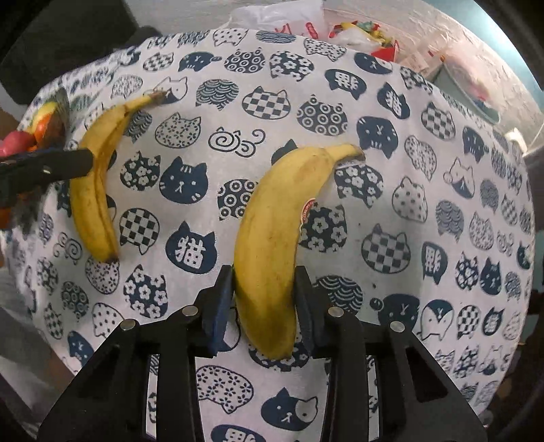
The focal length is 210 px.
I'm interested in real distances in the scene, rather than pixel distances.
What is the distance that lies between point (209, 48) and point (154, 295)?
0.244m

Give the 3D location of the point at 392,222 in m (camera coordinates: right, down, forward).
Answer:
(0.097, 0.001, 0.137)

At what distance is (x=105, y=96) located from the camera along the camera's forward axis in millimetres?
154

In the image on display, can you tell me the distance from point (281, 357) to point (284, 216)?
0.084 meters

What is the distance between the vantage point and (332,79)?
148mm

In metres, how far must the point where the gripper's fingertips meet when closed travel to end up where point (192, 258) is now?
0.052

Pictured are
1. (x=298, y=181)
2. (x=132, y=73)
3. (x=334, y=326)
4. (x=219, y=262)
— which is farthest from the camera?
(x=132, y=73)

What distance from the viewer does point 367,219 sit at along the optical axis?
0.458 ft

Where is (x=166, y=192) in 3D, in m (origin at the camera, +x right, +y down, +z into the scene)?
(-0.074, -0.022, 0.148)

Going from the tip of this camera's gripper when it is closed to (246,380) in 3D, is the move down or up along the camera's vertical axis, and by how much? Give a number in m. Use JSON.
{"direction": "down", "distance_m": 0.072}

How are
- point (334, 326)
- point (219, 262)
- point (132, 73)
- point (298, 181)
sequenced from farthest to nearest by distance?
point (132, 73), point (219, 262), point (298, 181), point (334, 326)

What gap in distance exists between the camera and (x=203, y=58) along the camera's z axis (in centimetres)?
16.5

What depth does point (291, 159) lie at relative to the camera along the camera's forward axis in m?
0.119

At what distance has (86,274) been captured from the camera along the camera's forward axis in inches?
5.18

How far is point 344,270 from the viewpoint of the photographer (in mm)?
133

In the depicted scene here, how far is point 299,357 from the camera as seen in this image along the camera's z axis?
118mm

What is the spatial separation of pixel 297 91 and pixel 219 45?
110 millimetres

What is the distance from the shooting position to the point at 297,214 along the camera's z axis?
11.4 centimetres

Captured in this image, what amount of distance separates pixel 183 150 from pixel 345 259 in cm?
14.8

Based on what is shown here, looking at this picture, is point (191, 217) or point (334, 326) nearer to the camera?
point (334, 326)

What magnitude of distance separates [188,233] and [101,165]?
0.099 metres

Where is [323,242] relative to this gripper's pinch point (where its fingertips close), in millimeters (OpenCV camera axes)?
(40, -21, 10)

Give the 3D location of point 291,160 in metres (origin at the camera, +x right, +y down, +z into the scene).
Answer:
(0.017, -0.035, 0.119)

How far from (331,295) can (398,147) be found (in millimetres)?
132

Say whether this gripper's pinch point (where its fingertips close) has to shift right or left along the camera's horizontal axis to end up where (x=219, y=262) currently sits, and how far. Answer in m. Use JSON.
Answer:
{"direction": "left", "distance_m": 0.030}

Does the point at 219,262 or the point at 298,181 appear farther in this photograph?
the point at 219,262

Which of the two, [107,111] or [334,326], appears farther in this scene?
[107,111]
